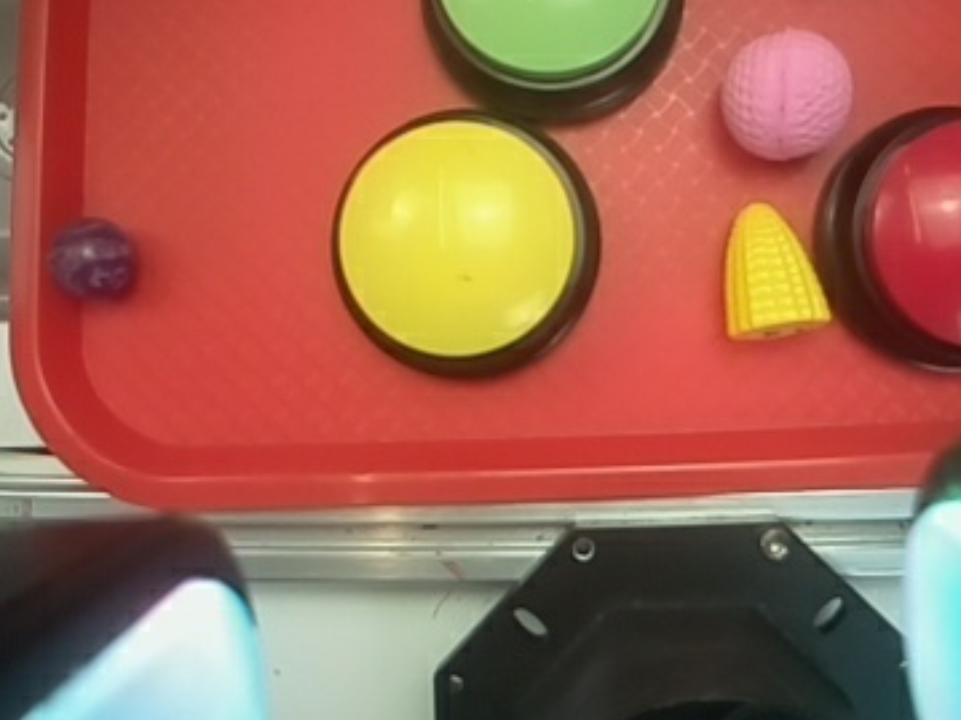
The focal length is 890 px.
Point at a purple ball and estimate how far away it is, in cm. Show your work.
Position in the image: (92, 258)
Edges: (49, 258), (135, 258)
Apparent size = 135 - 49 = 86 px
Physical size ~ 2.7 cm
Distance from the camera = focal length * physical size / apparent size = 890 * 2.7 / 86 = 27.9 cm
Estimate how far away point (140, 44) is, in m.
0.301
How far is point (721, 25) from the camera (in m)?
0.302
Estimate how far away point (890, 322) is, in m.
0.274
